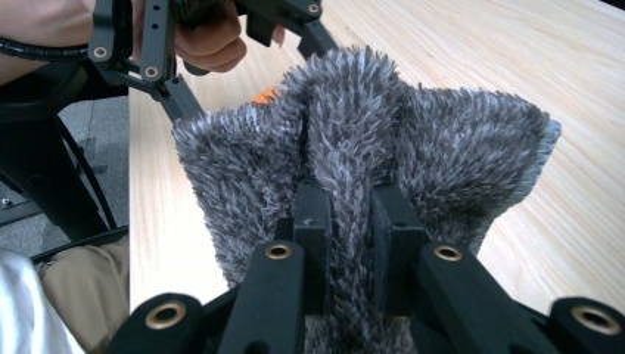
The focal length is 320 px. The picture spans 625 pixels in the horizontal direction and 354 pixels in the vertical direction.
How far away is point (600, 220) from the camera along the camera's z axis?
0.740 feet

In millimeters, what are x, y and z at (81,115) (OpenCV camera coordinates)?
(-1086, -289, 1498)

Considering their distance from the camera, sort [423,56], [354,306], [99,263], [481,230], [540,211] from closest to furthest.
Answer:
[354,306]
[481,230]
[540,211]
[99,263]
[423,56]

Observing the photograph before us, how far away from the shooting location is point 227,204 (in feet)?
0.299

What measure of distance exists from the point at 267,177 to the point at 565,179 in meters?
0.266

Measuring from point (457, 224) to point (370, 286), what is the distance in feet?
0.115

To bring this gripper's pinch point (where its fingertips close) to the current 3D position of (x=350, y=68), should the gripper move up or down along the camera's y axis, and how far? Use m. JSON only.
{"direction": "up", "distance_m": 0.035}

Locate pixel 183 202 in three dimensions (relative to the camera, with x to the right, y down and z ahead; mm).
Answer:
(-108, 22, 269)

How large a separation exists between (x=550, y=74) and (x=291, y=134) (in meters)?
0.366

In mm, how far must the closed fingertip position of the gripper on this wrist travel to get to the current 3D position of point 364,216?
28

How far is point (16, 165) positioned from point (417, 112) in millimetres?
473

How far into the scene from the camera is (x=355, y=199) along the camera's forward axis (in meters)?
0.085

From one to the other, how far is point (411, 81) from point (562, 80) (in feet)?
0.489

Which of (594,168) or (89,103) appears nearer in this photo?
(594,168)

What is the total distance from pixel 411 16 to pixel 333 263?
443 millimetres

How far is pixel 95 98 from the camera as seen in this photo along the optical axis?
3.991ft

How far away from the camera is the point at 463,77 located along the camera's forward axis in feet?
1.121

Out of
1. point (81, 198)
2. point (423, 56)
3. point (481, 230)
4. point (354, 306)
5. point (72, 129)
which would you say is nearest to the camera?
point (354, 306)

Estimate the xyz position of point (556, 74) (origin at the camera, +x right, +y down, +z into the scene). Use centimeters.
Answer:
(25.4, -10.7, 33.1)

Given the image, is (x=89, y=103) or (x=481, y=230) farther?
(x=89, y=103)

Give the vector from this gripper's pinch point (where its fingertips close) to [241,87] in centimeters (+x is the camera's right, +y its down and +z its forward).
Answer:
(-9.0, -10.8, 25.3)

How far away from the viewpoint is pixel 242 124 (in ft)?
0.281

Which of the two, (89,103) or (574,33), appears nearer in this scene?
(574,33)

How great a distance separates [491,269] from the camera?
0.694ft

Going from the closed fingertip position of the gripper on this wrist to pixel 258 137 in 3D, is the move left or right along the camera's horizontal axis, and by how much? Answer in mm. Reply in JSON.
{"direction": "left", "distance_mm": 23}

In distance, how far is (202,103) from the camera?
1.158 feet

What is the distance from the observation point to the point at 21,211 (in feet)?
3.707
